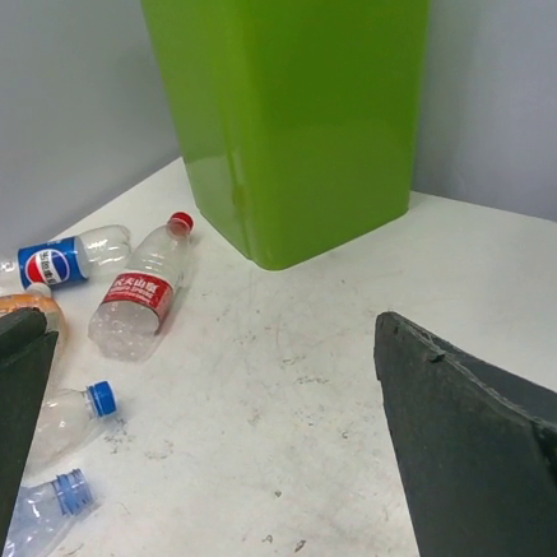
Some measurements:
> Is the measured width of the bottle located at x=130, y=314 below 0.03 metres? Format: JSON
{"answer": false}
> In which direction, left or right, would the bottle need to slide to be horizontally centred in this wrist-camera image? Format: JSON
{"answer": "right"}
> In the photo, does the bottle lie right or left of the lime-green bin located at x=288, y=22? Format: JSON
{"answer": "left"}
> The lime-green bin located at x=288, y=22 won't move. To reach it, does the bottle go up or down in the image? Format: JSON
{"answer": "up"}
